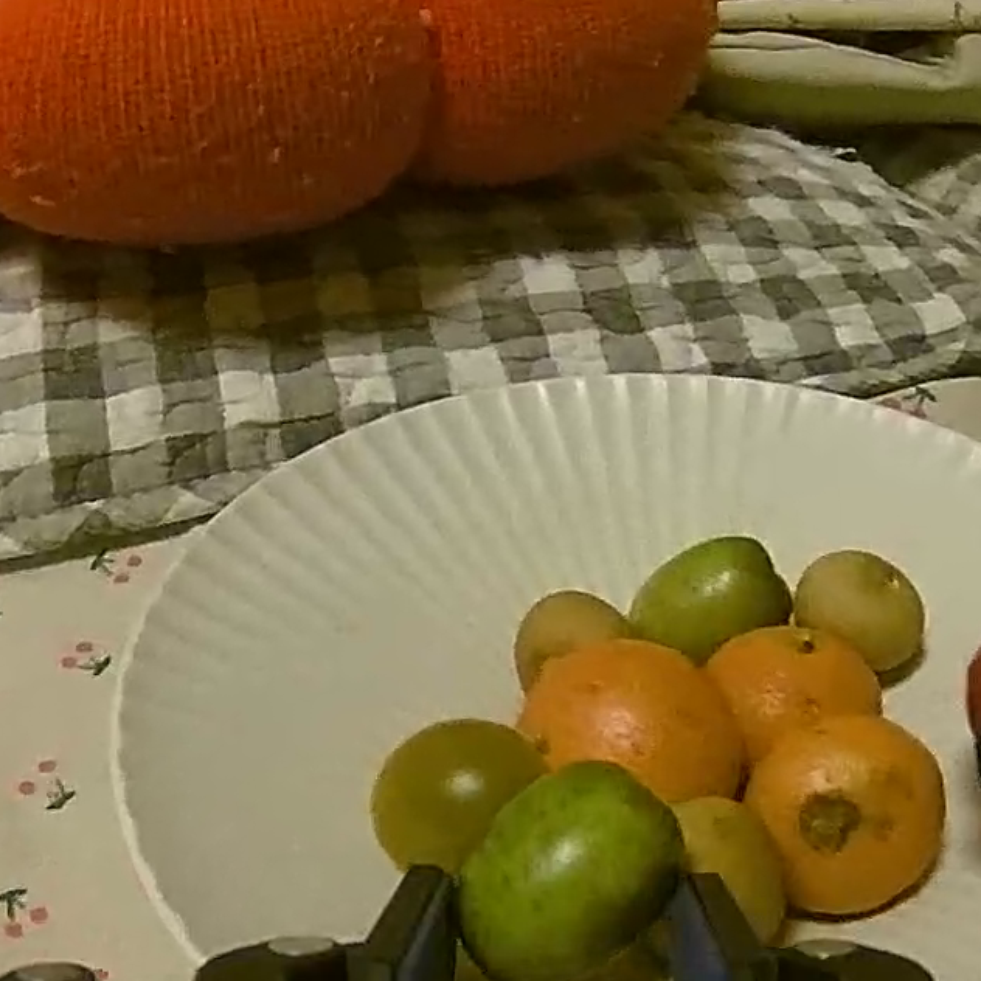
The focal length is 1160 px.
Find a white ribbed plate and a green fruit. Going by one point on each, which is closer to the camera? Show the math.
White ribbed plate: pixel (351, 607), depth: about 23.3 cm
Green fruit: pixel (576, 866), depth: about 14.4 cm
Compare the depths: 14.4 < 23.3
Closer to the camera: green fruit
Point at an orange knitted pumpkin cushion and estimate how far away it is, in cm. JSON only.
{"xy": [196, 61], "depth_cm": 25.0}
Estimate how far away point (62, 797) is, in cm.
21.8
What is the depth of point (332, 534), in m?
0.241
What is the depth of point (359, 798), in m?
0.199
